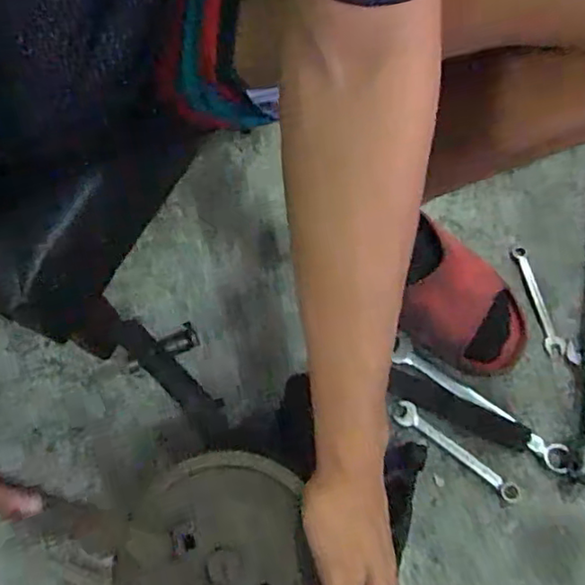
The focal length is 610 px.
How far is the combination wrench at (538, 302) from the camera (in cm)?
68.2
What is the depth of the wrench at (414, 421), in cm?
63.1
